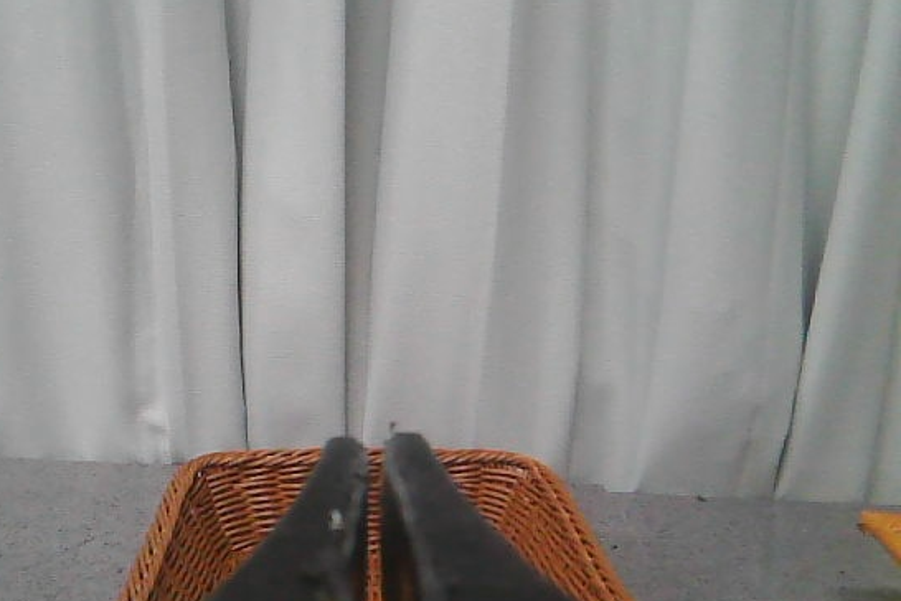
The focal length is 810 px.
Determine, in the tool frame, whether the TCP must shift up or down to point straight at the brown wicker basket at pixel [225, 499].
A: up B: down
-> B
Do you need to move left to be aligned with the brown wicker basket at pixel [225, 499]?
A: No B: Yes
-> B
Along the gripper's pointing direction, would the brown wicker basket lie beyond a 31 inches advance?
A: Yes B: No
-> B
